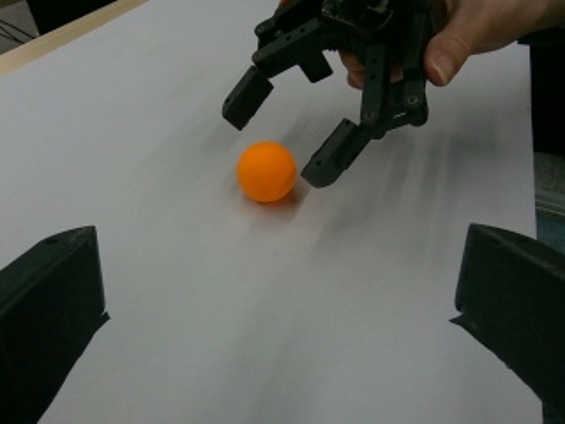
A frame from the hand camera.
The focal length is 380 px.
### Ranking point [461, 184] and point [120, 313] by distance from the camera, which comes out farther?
point [461, 184]

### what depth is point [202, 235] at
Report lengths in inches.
9.8

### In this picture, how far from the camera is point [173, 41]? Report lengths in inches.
18.5

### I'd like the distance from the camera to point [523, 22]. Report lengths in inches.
9.3

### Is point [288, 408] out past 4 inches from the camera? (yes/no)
Yes

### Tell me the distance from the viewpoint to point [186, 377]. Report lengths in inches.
7.2

